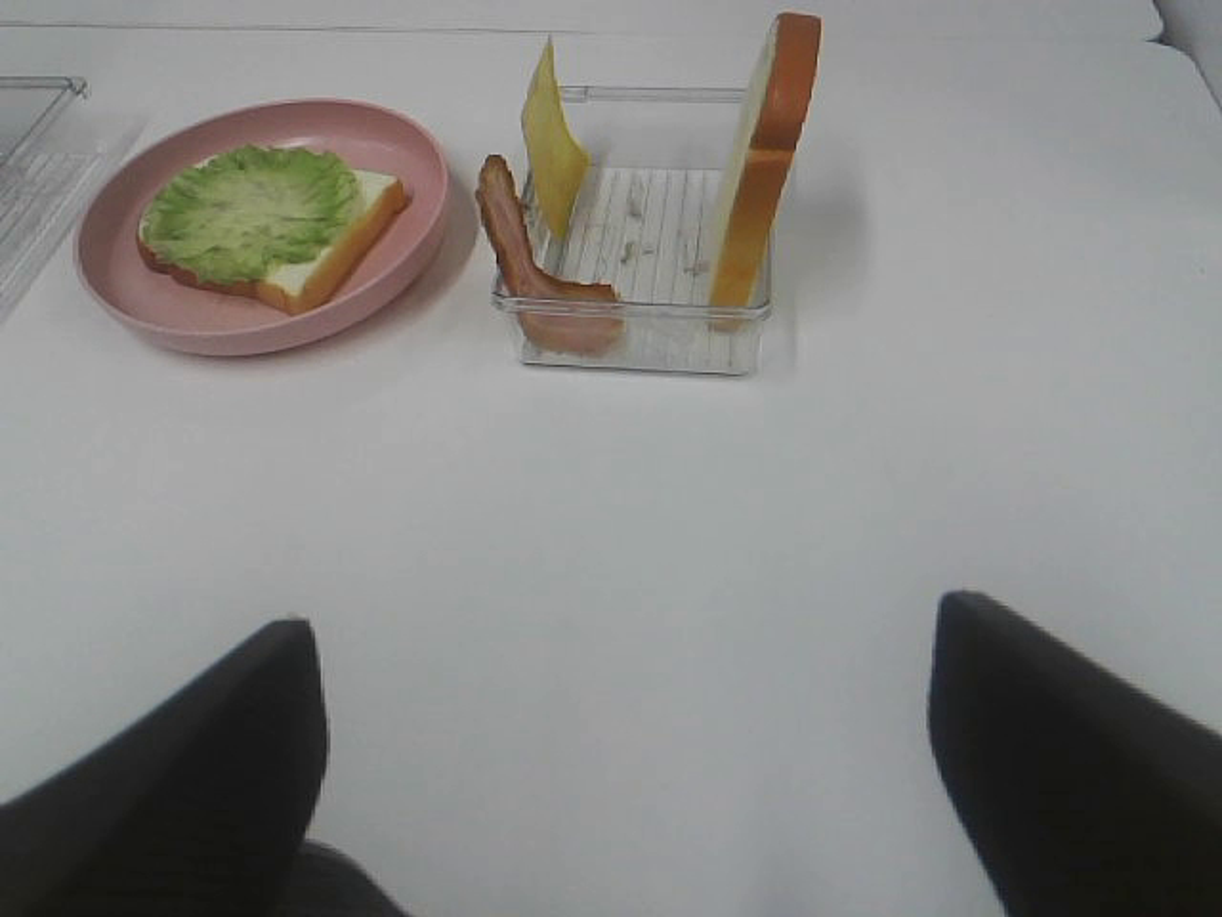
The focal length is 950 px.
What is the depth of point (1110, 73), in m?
0.634
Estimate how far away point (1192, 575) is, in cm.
39.3
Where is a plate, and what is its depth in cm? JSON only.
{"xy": [176, 316], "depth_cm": 51.5}
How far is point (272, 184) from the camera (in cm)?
55.5
